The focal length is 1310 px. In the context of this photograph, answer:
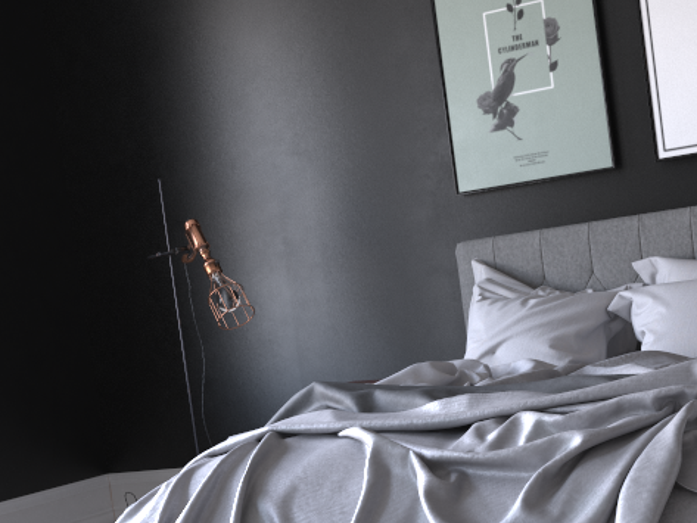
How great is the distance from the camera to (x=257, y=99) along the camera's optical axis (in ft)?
22.2

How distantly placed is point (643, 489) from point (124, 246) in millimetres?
4642

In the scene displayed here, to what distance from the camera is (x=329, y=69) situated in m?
6.56

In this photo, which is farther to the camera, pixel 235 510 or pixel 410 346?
pixel 410 346

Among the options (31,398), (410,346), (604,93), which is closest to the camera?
(604,93)

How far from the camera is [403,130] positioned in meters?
6.38

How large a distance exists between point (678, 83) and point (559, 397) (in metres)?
2.61

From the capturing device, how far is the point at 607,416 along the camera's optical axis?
330cm

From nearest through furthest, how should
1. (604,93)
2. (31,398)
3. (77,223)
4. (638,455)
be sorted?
(638,455)
(604,93)
(31,398)
(77,223)

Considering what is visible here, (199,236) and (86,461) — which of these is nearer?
(199,236)

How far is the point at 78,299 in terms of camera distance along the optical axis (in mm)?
7306

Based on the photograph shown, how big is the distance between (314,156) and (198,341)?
1.19 m

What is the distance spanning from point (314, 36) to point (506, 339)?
6.77 feet

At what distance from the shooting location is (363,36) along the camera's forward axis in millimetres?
6467

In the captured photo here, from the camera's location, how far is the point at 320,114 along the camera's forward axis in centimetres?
659

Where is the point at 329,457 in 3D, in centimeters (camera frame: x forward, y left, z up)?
(366, 5, -55)

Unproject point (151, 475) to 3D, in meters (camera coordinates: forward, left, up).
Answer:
(7.14, 1.07, -1.17)

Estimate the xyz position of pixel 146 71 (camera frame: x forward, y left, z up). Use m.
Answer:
(7.08, 1.06, 0.99)

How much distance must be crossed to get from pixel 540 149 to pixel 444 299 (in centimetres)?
86

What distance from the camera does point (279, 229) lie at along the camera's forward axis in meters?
6.72

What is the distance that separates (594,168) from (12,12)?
3.29 metres

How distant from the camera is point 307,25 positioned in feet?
21.7

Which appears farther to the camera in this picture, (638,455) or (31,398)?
(31,398)
